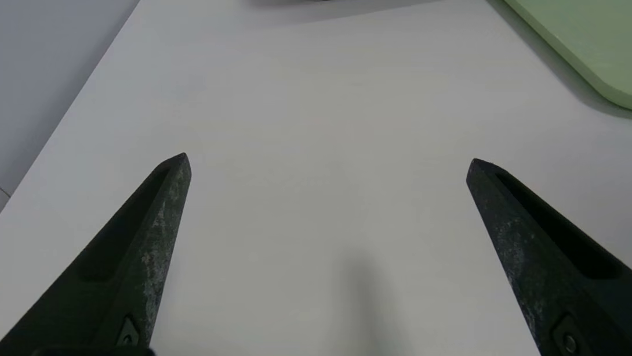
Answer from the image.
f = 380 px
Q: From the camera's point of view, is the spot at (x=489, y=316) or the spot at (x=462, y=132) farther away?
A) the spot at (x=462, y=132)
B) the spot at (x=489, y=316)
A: A)
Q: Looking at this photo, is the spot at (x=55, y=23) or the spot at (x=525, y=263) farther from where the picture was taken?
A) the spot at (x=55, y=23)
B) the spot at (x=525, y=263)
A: A)
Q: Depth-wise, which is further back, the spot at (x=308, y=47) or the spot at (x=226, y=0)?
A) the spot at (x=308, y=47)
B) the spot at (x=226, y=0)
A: B)
